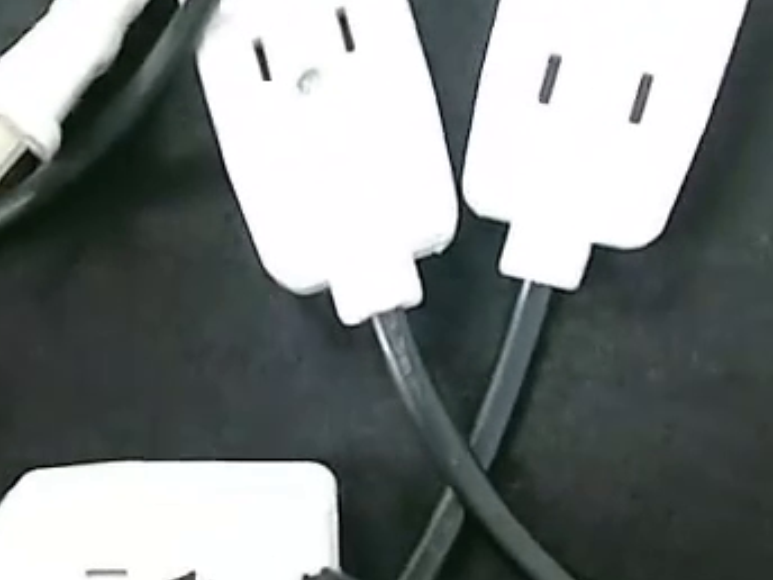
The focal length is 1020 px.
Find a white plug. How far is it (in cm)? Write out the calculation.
Location: (621, 14)
Edge pixels: (485, 58), (709, 116)
Span in pixels = sqrt((709 - 485)**2 + (116 - 58)**2) = 231 px
Real span ~ 2.9 cm
Distance = focal length * real span / span in pixels = 1020 * 2.9 / 231 = 12.8 cm
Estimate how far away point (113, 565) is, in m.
0.140
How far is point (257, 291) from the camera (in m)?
0.158
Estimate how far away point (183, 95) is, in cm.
15.7
